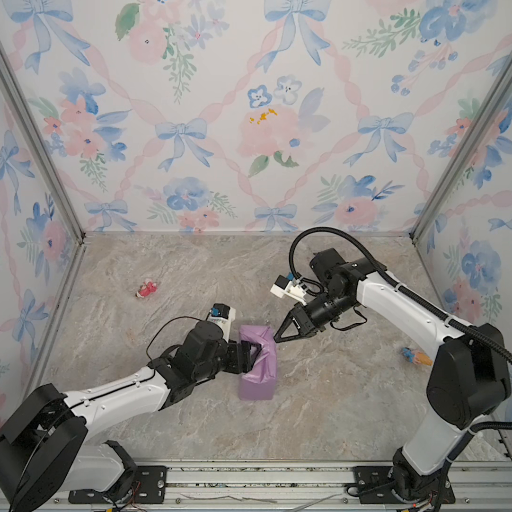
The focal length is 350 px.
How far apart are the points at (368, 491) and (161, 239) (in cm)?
92.5
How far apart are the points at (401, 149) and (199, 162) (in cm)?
59.9
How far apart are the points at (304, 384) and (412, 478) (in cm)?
30.5
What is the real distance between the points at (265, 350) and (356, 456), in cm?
31.2
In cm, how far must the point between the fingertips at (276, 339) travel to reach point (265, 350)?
4.5
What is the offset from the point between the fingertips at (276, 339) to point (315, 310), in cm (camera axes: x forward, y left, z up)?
-5.7, -7.5, 7.2
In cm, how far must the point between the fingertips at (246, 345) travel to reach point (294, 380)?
17.5
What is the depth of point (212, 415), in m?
0.855
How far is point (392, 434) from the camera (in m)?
0.830
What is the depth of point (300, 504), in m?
0.743
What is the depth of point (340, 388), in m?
0.899
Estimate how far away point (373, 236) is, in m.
1.257
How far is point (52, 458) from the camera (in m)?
0.418
